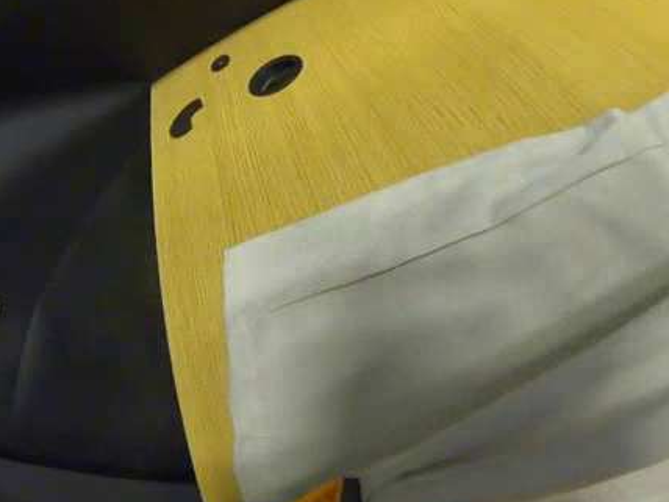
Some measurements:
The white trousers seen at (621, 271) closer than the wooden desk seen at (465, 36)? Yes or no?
Yes
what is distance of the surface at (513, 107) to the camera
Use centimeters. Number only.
30
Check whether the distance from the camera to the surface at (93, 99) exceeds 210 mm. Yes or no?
Yes
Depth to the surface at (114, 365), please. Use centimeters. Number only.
54
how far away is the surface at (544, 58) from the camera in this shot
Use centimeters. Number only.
32
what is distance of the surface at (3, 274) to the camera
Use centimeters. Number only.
45
